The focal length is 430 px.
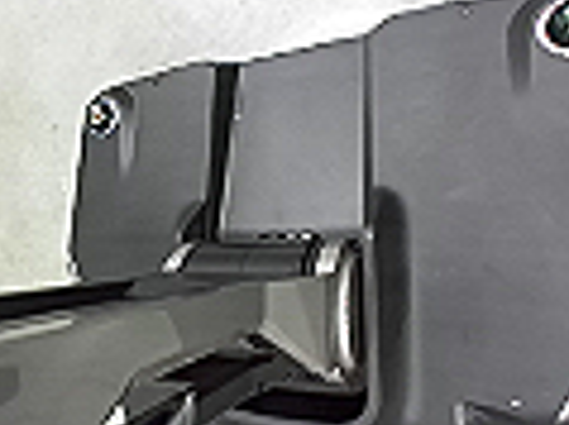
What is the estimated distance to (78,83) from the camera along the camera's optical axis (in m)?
0.947

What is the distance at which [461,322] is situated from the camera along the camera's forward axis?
376mm

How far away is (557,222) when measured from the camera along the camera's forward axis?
362 millimetres

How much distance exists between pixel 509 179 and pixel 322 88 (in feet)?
0.782

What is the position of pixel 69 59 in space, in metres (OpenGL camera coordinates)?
(-0.505, 0.360, -0.993)

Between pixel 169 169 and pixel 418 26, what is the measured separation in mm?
326

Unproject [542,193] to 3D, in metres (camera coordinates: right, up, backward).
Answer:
(0.215, 0.016, -0.369)

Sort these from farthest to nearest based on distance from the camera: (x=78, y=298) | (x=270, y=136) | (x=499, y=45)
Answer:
(x=270, y=136) → (x=499, y=45) → (x=78, y=298)

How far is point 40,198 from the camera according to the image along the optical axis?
102.2 centimetres

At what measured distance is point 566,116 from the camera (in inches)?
14.60

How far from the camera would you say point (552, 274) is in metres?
0.358

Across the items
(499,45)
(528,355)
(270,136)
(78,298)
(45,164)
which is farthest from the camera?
(45,164)

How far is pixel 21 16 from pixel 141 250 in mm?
892

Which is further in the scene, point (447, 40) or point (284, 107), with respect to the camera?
point (284, 107)

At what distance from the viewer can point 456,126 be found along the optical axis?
405 mm

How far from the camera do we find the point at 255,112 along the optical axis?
55.3 centimetres

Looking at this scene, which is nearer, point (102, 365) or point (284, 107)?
point (102, 365)

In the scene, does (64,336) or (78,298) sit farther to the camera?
(78,298)

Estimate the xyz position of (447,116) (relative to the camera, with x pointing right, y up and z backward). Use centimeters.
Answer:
(15.1, 8.9, -41.0)

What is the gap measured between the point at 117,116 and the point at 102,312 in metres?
0.469

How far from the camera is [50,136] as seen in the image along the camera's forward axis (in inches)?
40.27

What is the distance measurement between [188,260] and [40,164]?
32.13 inches

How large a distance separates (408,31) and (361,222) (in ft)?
0.654
